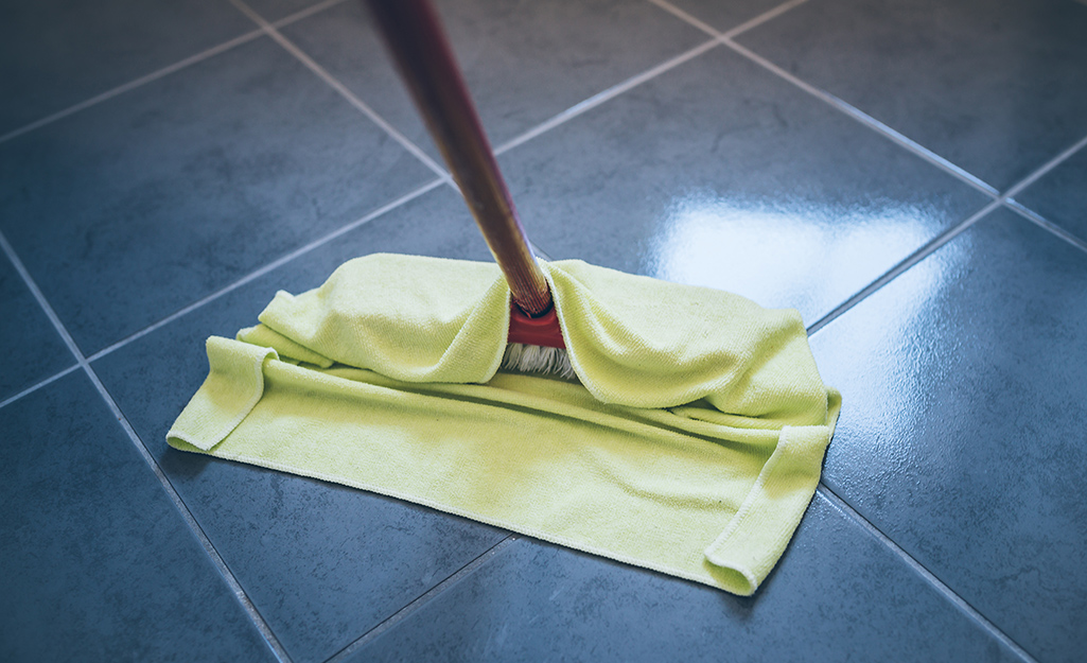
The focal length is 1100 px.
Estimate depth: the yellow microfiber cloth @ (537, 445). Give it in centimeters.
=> 71.3 centimetres
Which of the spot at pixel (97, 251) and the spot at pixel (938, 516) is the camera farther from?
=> The spot at pixel (97, 251)
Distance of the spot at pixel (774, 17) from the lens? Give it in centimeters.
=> 104.3 centimetres
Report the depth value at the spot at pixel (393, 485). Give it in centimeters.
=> 70.4 centimetres
